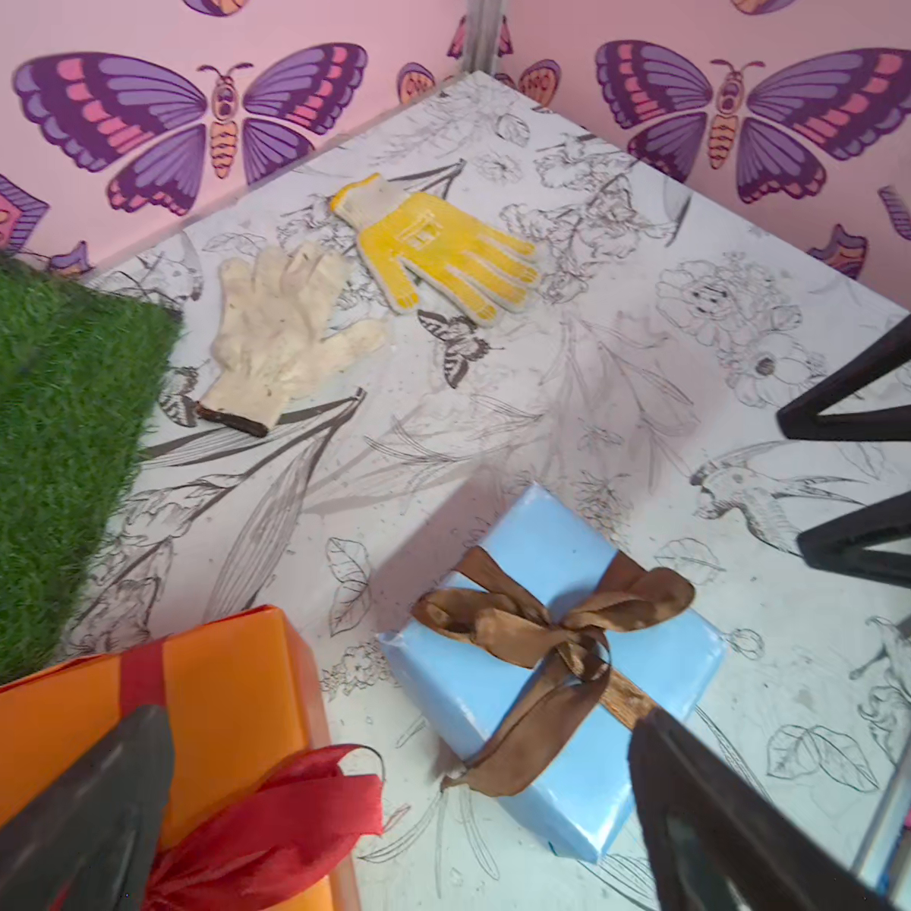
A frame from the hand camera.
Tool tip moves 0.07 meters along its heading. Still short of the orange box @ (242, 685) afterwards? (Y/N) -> Y
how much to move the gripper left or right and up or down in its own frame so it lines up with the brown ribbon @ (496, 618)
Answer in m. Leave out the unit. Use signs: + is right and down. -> [0.044, 0.092]
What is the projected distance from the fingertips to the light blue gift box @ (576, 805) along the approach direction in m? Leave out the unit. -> 0.078
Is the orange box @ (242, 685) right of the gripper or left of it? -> left
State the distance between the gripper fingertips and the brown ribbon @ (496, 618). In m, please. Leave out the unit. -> 0.159
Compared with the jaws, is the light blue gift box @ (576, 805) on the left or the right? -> right
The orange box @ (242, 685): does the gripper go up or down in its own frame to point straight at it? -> down
